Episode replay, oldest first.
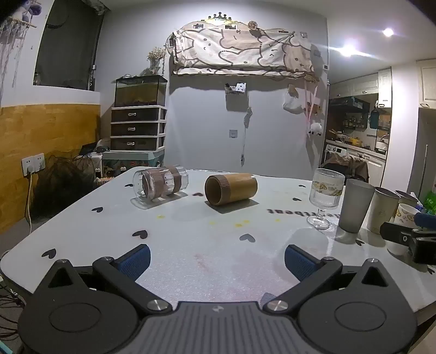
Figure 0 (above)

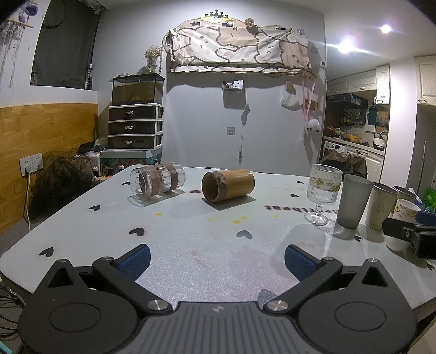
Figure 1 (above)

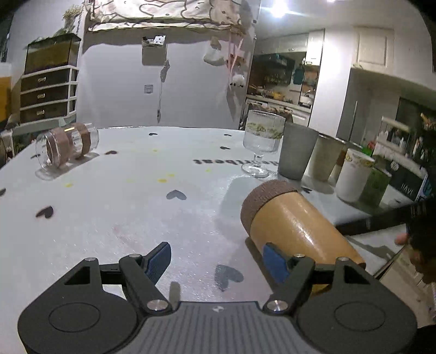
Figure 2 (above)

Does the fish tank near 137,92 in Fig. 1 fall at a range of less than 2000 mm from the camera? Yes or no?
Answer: Yes.
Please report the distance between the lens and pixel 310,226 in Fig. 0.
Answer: Pixel 310,226 in Fig. 0 is at a depth of 422 mm.
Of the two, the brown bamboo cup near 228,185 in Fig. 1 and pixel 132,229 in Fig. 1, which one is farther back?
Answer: Of the brown bamboo cup near 228,185 in Fig. 1 and pixel 132,229 in Fig. 1, the camera is farther from the brown bamboo cup near 228,185 in Fig. 1.
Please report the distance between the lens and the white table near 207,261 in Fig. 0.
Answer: The camera's distance to the white table near 207,261 in Fig. 0 comes out to 293 mm.
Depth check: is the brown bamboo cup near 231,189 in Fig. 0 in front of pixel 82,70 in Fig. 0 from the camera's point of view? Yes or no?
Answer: Yes.
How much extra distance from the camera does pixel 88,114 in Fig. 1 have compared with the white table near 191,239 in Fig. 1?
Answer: Pixel 88,114 in Fig. 1 sits deeper in the scene than the white table near 191,239 in Fig. 1, by 826 mm.
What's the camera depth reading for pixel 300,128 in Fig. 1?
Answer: The distance between the lens and pixel 300,128 in Fig. 1 is 1275 mm.
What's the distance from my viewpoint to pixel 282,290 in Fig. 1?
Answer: The depth at pixel 282,290 in Fig. 1 is 236 mm.
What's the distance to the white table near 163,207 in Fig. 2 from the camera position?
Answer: The photo places the white table near 163,207 in Fig. 2 at a depth of 258 mm.
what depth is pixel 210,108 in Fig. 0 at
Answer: From the lens, pixel 210,108 in Fig. 0 is about 1265 mm away.
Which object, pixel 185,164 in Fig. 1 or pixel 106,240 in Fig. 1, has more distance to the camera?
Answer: Between pixel 185,164 in Fig. 1 and pixel 106,240 in Fig. 1, the object deeper in the scene is pixel 185,164 in Fig. 1.
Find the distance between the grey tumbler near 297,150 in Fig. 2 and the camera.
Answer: Seen from the camera, the grey tumbler near 297,150 in Fig. 2 lies at a depth of 382 mm.
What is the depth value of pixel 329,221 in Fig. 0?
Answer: The z-distance from the camera to pixel 329,221 in Fig. 0 is 446 mm.
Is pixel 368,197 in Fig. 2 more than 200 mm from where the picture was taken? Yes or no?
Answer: Yes.
